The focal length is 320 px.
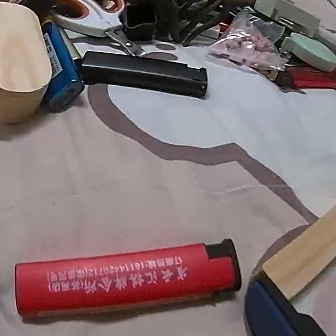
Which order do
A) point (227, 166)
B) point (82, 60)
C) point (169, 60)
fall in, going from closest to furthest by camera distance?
point (227, 166)
point (82, 60)
point (169, 60)

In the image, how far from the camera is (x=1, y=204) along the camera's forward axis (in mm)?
116

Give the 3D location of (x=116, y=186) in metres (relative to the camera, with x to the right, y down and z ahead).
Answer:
(-0.021, 0.008, 0.132)

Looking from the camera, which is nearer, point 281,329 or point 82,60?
point 281,329

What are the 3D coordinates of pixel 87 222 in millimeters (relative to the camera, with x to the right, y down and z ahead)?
(-31, 21, 118)

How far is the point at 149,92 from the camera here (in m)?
0.18

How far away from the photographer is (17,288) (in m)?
0.09

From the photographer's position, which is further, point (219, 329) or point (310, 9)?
point (310, 9)

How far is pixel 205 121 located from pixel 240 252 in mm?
77

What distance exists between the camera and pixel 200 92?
0.611 ft

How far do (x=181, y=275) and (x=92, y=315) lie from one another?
0.03m

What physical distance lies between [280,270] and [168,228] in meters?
0.05

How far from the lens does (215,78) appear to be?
0.21m

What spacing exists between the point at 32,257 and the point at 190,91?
12.9 cm

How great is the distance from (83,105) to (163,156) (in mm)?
53

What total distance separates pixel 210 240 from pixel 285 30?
21.4 centimetres

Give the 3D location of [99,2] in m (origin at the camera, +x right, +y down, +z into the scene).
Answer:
(-0.048, -0.131, 0.222)

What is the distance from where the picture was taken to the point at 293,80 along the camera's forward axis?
0.22 meters

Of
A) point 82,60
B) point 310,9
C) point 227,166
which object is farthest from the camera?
point 310,9

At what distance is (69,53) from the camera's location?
0.17 m

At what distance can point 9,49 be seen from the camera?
0.14m

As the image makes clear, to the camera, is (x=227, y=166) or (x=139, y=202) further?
(x=227, y=166)

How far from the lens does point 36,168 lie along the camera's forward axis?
13.2 centimetres
